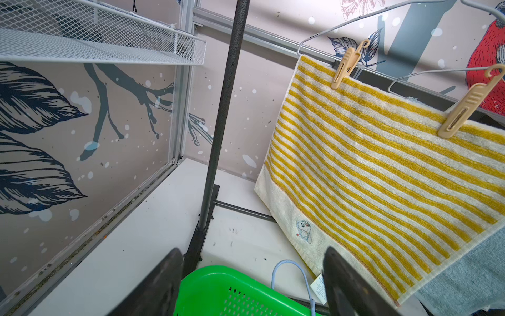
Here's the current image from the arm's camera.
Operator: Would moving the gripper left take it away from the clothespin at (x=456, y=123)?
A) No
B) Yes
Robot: B
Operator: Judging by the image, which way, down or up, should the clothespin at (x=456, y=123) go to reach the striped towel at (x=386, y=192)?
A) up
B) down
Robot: B
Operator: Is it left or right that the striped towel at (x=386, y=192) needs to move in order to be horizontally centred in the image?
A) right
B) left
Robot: B
